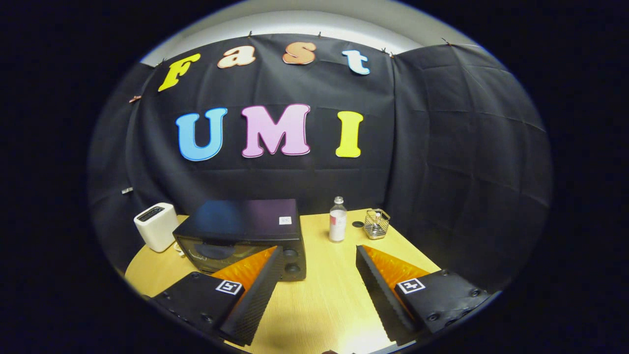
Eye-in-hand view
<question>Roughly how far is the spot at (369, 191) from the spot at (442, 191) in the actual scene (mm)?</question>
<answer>524</answer>
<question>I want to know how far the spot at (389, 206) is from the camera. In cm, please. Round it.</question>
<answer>115</answer>
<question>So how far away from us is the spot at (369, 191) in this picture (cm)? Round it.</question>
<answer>112</answer>
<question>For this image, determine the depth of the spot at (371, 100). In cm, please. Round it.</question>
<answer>96</answer>
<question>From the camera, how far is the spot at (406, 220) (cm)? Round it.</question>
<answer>107</answer>
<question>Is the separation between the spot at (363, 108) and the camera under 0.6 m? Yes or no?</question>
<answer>No.</answer>
